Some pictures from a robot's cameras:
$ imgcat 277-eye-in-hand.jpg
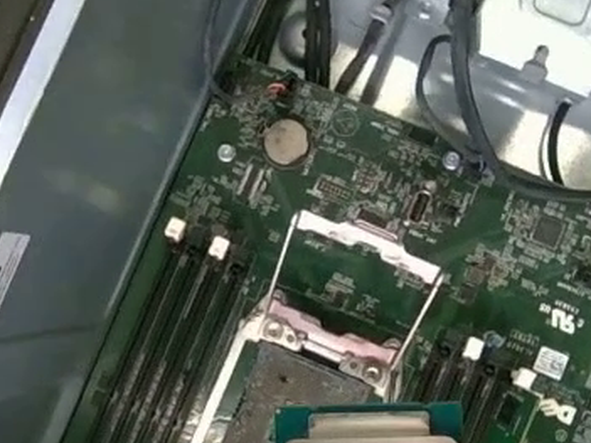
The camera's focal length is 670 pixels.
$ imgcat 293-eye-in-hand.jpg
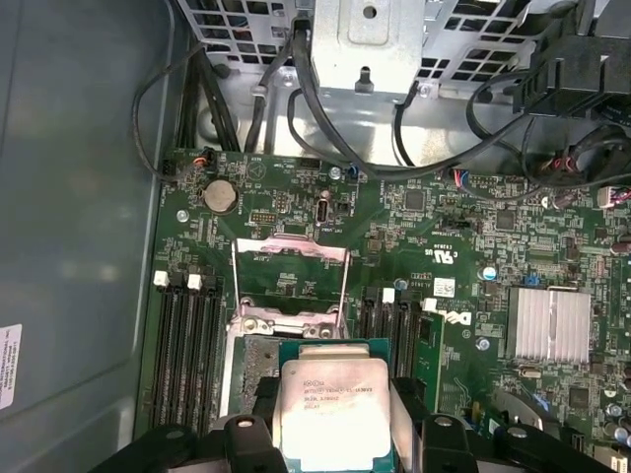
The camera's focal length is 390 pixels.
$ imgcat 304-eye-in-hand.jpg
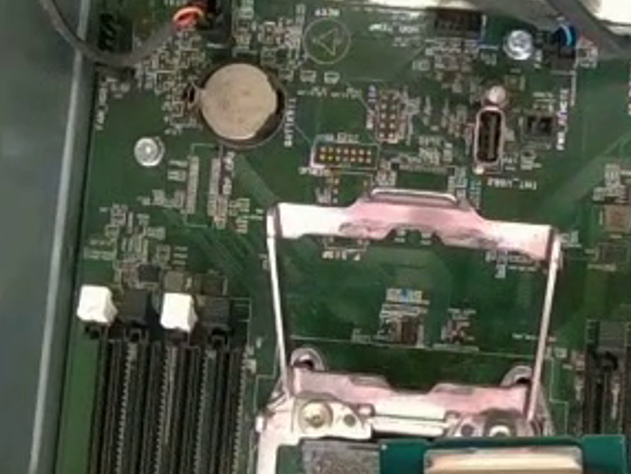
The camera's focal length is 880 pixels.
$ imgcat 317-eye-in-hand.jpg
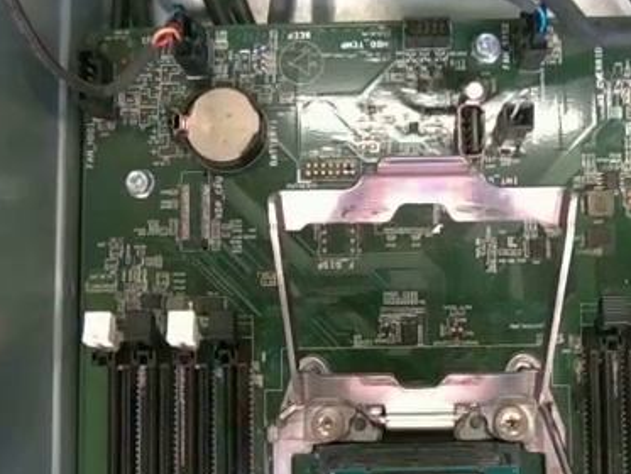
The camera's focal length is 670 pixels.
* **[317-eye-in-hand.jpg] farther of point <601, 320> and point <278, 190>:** point <278, 190>
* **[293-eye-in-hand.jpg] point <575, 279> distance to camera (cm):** 24.3
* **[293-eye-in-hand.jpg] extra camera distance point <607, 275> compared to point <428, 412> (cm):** 12.4
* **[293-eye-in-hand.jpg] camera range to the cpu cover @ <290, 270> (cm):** 24.7
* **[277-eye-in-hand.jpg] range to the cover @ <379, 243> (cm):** 24.8
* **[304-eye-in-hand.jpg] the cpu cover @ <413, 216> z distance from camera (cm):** 22.3
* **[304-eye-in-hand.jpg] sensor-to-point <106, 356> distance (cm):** 23.5
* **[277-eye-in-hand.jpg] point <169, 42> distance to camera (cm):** 24.3
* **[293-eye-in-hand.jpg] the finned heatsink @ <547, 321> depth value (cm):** 23.2
